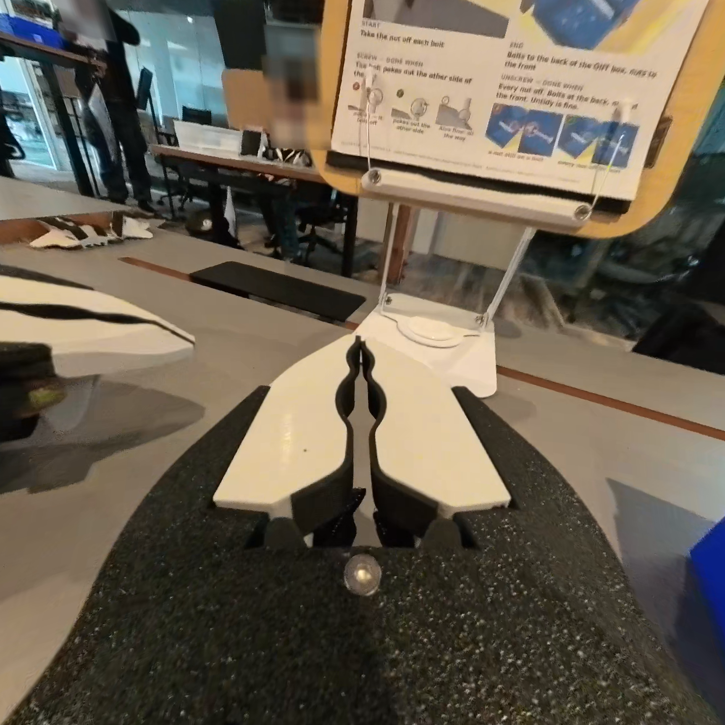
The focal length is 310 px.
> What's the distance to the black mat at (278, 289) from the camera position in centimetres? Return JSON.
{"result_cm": 45.7}
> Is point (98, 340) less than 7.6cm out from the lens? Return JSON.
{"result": false}
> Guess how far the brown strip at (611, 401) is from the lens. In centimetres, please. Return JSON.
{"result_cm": 33.2}
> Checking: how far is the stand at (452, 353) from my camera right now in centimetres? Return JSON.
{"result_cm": 36.5}
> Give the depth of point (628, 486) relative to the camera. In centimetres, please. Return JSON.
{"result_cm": 23.7}
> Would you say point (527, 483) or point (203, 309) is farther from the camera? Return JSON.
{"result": "point (203, 309)"}
